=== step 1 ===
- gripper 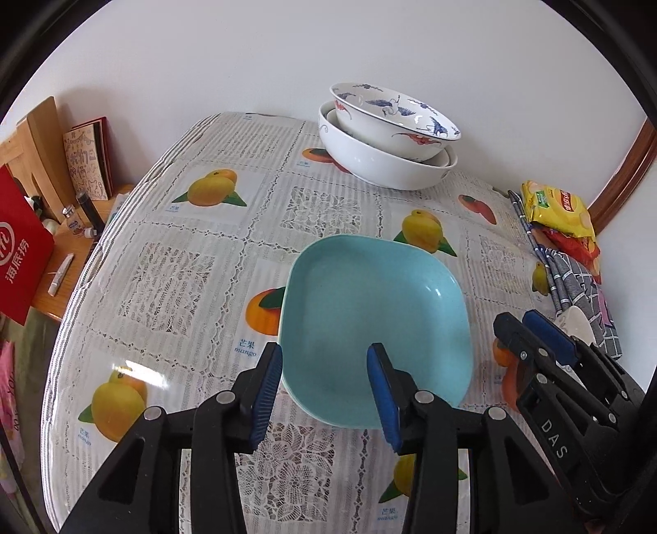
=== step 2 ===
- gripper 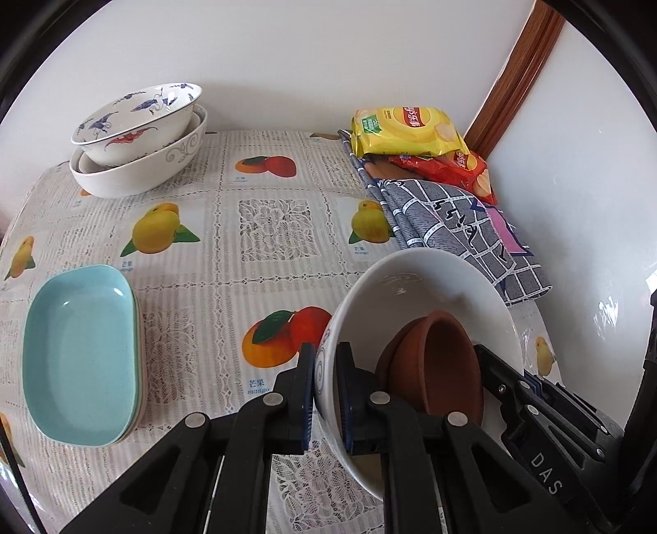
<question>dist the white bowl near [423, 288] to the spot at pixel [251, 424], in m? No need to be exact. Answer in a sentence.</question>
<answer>The actual distance between the white bowl near [423, 288] and the spot at pixel [251, 424] is close to 0.11 meters.</answer>
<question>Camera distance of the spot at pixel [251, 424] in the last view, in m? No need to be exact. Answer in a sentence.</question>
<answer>The image puts the spot at pixel [251, 424] in the last view at a depth of 0.06 meters.</answer>
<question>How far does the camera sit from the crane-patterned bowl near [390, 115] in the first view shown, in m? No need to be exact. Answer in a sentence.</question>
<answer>The crane-patterned bowl near [390, 115] in the first view shown is at a depth of 0.33 meters.</answer>
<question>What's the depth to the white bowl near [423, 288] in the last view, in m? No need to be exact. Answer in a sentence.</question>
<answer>From where the picture was taken, the white bowl near [423, 288] in the last view is about 0.13 meters away.</answer>
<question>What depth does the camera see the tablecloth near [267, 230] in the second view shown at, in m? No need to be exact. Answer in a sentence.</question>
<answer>As far as I can tell, the tablecloth near [267, 230] in the second view shown is 0.25 meters from the camera.</answer>
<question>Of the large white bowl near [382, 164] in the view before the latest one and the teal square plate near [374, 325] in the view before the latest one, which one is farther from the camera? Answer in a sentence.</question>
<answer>Of the teal square plate near [374, 325] in the view before the latest one and the large white bowl near [382, 164] in the view before the latest one, the one with the larger depth is the large white bowl.</answer>
